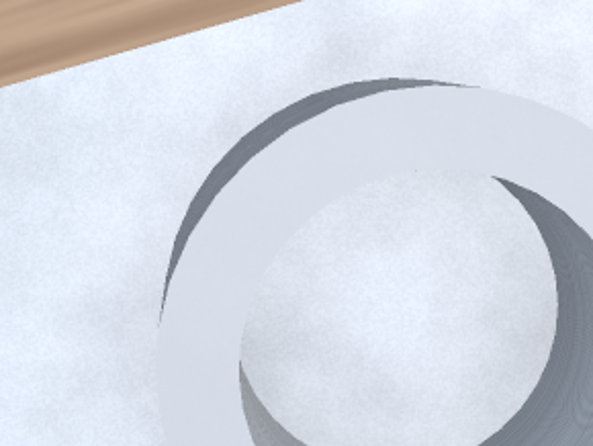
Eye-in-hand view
In this image, the depth of point [587, 326] is roughly 25.2 cm.
In this image, the depth of point [176, 232] is roughly 26.3 cm.
In this image, the depth of point [176, 414] is roughly 22.0 cm.
In this image, the depth of point [434, 97] is roughly 21.5 cm.
